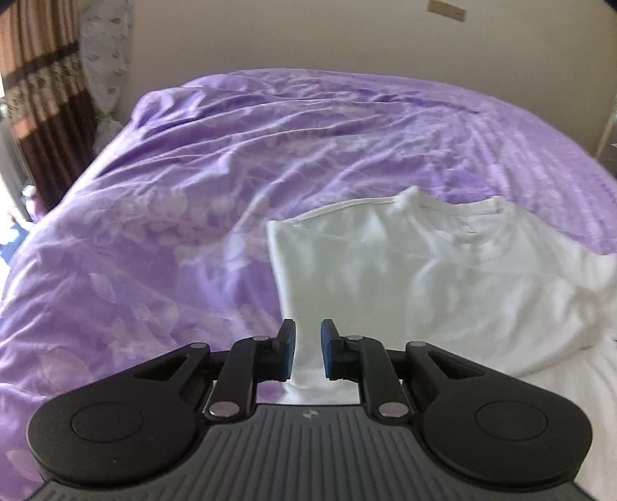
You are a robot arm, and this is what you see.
[request] At what distance from the camera does the purple bedspread @ column 192, row 200 appear? No need to be exact.
[reply] About 352 mm
[request] Find the distance between point column 116, row 191 and the purple bedspread @ column 192, row 200. No need to be exact.
[reply] About 129 mm
[request] I want to know how far point column 429, row 416 is from the camera. No need to be exact.
[reply] About 54 mm
[request] Tell me the depth offset from point column 214, row 277 to point column 371, row 184. No need to be exact.
[reply] About 120 mm
[request] depth from camera for point column 116, row 191
No need to be exact.
[reply] About 336 mm
[request] Estimate how far from the lens point column 216, row 157 is. No need to be exact.
[reply] About 421 mm
[request] In this picture, how far from the camera is point column 442, row 391? No need to be exact.
[reply] About 62 mm
